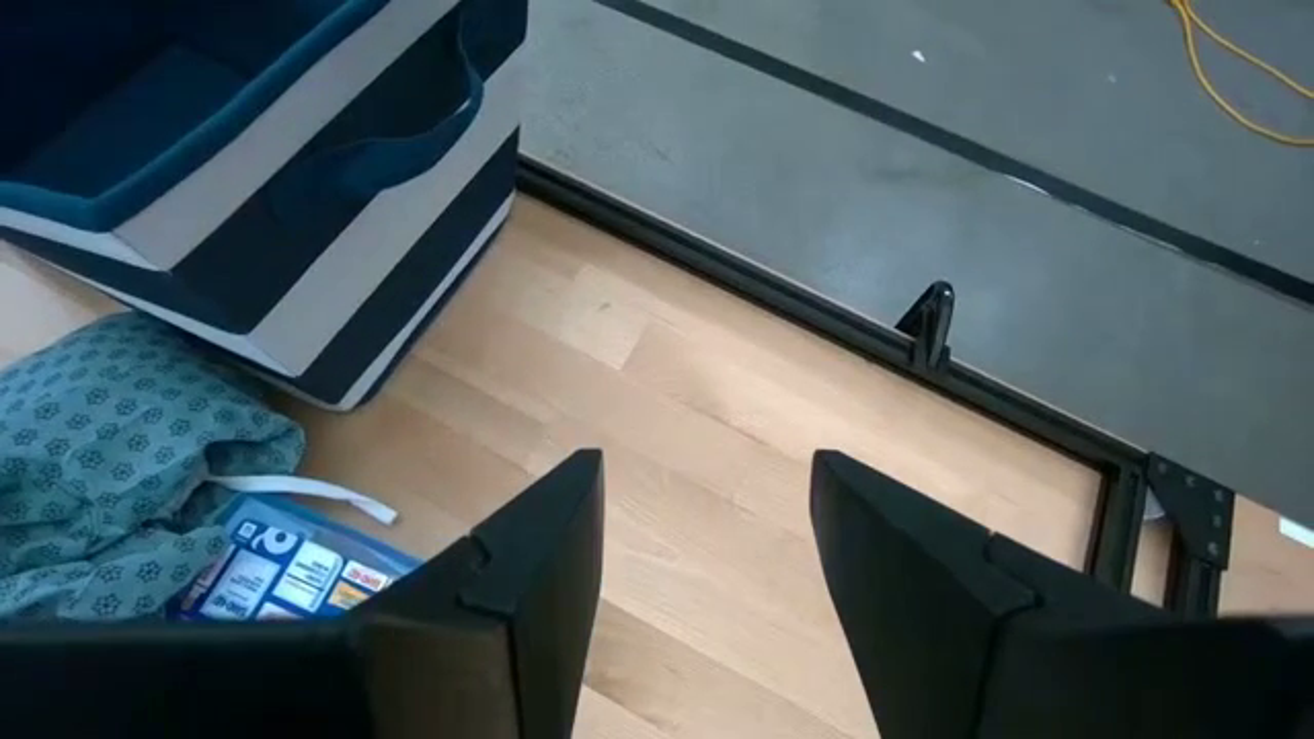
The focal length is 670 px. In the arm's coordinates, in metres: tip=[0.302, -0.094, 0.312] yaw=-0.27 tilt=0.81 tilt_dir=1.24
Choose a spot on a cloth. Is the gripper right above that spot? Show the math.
Cloth: at (130, 417)
Where the gripper would land: (635, 632)
Gap right in the picture: about -0.271 m
Gap up in the picture: about 0.095 m
Picture right, in the arm's axes = (cos(yaw), sin(yaw)) = (cos(-0.27), sin(-0.27)) = (0.964, -0.267)
Picture up, in the arm's axes = (-sin(yaw), cos(yaw)) = (0.267, 0.964)
Move = gap right * picture right + gap up * picture up = -0.271 * (0.964, -0.267) + 0.095 * (0.267, 0.964) = (-0.236, 0.164) m
Target = tip + move = (0.302, -0.094) + (-0.236, 0.164) = (0.066, 0.070) m
Distance to move = sqrt((-0.236)^2 + 0.164^2) = 0.287 m
Lined up (within 0.02 m)? 0.287 >= 0.02, so no
